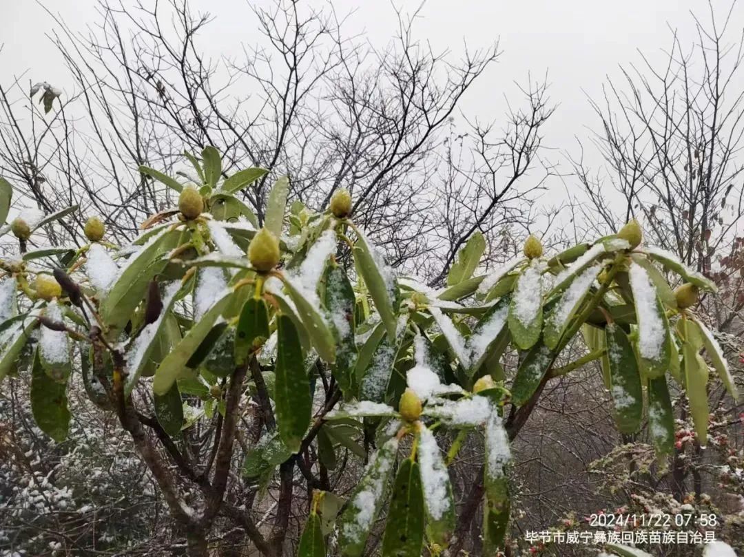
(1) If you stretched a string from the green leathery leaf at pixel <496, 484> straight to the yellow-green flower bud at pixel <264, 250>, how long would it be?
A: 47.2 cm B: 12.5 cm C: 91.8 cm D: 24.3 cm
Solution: D
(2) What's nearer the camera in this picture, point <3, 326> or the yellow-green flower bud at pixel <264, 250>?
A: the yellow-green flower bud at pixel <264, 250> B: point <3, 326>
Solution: A
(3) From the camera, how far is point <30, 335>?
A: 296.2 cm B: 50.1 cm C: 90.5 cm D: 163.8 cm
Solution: B
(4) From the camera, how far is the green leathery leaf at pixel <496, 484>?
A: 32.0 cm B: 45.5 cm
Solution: B
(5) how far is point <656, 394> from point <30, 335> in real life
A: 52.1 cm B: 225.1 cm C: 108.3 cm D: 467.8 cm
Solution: A
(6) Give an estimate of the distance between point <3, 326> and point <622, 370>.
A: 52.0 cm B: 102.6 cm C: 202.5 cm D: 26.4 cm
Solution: A
